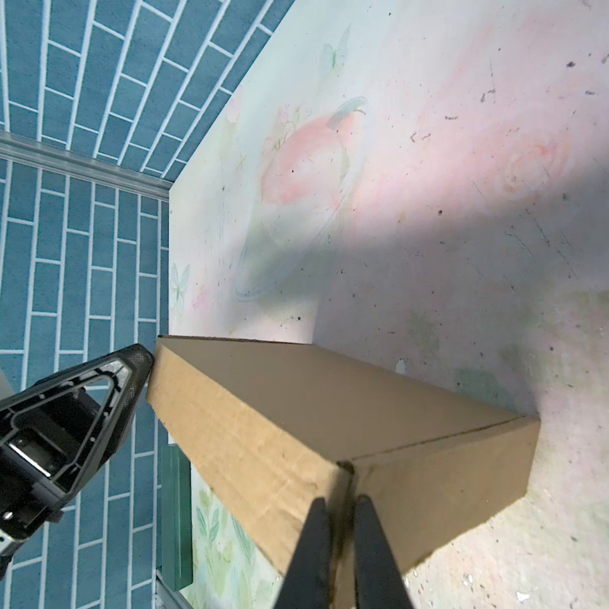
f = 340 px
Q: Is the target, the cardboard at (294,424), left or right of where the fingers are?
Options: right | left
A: left
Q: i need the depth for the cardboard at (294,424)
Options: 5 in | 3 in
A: 5 in
